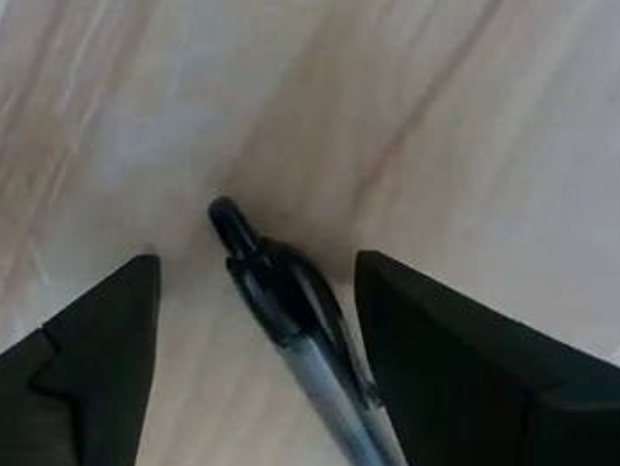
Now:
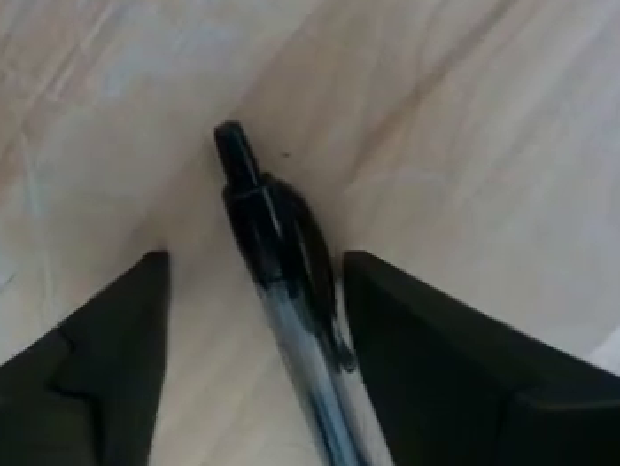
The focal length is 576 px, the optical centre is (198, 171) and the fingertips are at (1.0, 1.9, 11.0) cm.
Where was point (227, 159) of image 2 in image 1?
[225, 237]
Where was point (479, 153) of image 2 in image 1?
[472, 177]
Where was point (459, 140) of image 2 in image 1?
[452, 168]
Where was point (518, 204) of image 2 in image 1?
[519, 219]
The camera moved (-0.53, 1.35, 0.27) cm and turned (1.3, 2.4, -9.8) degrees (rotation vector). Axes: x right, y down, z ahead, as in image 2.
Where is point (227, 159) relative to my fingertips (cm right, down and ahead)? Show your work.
Same point in image 1: (225, 237)
Lens distortion: small
Corrected for the turn = (225, 237) rotated by (-1.3, -2.4, 9.8) degrees = (188, 252)
Disparity in y = 252 - 159 = 93 px
Pixels from centre = 252 - 171 = 81 px
Depth = (focal length * move down - pixels from centre * move ahead) / disparity = (576 * 1.35 - 81 * 0.27) / 93 = (777.6 - 21.87) / 93 = 755.73 / 93 = 8.1 cm
Right of the camera = (x - centre x) * depth / focal length = (227 - 198) * 8.1 / 576 = 0.4 cm
Down from the camera = (y - centre y) * depth / focal length = (159 - 171) * 8.1 / 576 = -0.2 cm
Offset = (right, down, depth) - fingertips = (0.4, -0.2, 8.1) - (1.0, 1.9, 11.0) = (-0.6, -2.1, -2.9) cm
Would the fingertips close on that exact spot? no
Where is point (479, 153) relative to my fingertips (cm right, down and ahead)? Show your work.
Same point in image 1: (472, 177)
Lens distortion: small
Corrected for the turn = (472, 177) rotated by (-1.3, -2.4, 9.8) degrees = (437, 234)
Disparity in y = 234 - 153 = 81 px
Pixels from centre = 234 - 171 = 63 px
Depth = (focal length * move down - pixels from centre * move ahead) / disparity = (576 * 1.35 - 63 * 0.27) / 81 = (777.6 - 17.01) / 81 = 760.59 / 81 = 9.4 cm
Right of the camera = (x - centre x) * depth / focal length = (479 - 198) * 9.4 / 576 = 4.6 cm
Down from the camera = (y - centre y) * depth / focal length = (153 - 171) * 9.4 / 576 = -0.3 cm
Offset = (right, down, depth) - fingertips = (4.6, -0.3, 9.4) - (1.0, 1.9, 11.0) = (3.6, -2.2, -1.6) cm
Would the fingertips close on that exact spot? no
